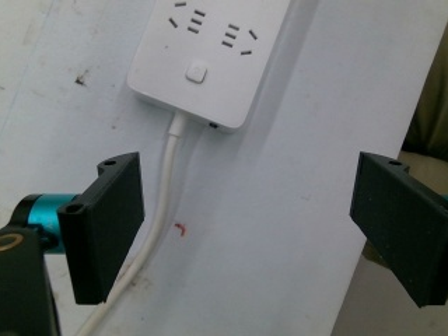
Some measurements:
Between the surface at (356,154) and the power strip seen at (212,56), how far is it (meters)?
0.138
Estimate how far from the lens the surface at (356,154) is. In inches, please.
9.7
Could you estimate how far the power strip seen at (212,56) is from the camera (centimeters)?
20.8
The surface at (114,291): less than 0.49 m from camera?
Yes.
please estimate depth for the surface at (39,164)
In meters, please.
0.226
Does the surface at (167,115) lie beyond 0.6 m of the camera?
No.
